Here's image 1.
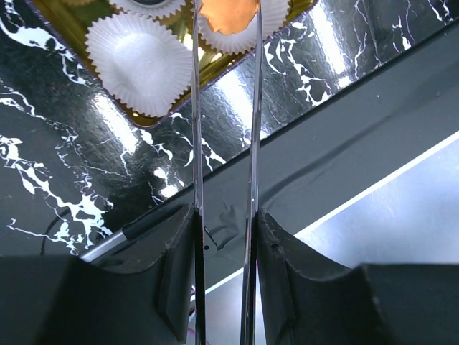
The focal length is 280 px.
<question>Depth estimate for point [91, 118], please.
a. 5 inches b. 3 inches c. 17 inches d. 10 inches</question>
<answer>d</answer>
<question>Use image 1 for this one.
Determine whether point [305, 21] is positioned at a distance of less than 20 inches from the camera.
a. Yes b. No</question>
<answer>a</answer>
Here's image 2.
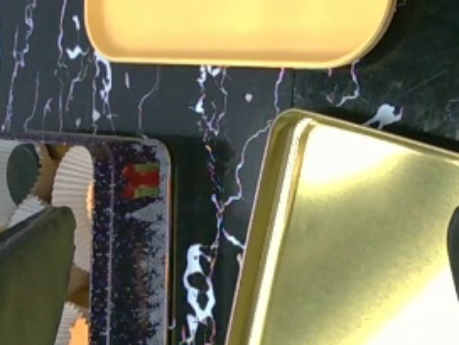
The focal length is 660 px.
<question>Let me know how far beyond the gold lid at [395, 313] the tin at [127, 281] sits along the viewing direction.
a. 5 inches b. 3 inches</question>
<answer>b</answer>
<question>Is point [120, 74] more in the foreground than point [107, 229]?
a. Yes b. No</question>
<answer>b</answer>
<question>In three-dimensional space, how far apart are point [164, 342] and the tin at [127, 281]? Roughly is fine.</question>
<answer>2 inches</answer>
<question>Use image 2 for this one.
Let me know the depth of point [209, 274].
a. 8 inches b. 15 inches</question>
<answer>b</answer>
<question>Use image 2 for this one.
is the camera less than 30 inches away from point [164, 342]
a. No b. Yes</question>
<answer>b</answer>
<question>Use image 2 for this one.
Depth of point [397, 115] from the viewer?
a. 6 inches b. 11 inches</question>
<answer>b</answer>
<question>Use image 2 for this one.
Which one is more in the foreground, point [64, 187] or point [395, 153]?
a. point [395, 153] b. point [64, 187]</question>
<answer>a</answer>
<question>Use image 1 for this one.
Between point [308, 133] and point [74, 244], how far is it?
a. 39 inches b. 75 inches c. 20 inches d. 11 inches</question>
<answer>d</answer>
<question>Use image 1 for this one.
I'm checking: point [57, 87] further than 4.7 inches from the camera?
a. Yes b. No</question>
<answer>a</answer>
